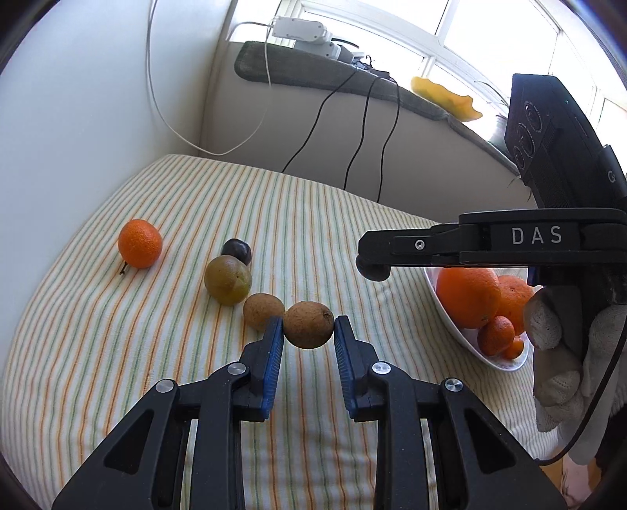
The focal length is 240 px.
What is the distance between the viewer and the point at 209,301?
158mm

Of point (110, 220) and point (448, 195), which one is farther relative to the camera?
point (448, 195)

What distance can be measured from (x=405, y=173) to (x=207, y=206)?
0.423 meters

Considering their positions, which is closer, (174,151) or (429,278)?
(429,278)

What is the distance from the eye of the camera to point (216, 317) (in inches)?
5.96

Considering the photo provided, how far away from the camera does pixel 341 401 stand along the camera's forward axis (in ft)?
0.438

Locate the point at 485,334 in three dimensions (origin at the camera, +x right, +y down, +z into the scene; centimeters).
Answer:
(16.2, 6.8, 17.1)

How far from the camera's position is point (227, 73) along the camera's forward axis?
0.330m

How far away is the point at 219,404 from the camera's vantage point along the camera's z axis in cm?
6.0

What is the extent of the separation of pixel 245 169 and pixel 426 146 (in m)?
0.379

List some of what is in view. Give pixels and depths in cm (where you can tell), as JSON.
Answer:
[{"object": "green plum", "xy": [228, 285], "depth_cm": 14.9}, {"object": "brown kiwi", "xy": [308, 324], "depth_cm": 11.0}, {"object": "mandarin", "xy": [140, 244], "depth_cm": 13.9}, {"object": "power strip", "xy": [301, 29]}, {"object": "dark plum", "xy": [236, 250]}]

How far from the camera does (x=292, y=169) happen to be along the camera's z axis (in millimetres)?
464

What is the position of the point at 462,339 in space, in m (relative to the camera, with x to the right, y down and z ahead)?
(0.124, 0.064, 0.159)

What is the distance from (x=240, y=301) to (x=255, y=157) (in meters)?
0.375

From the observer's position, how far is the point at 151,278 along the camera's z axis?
6.00 inches

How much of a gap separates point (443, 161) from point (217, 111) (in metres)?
0.492

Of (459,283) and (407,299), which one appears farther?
(407,299)

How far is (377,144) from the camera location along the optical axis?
0.430m
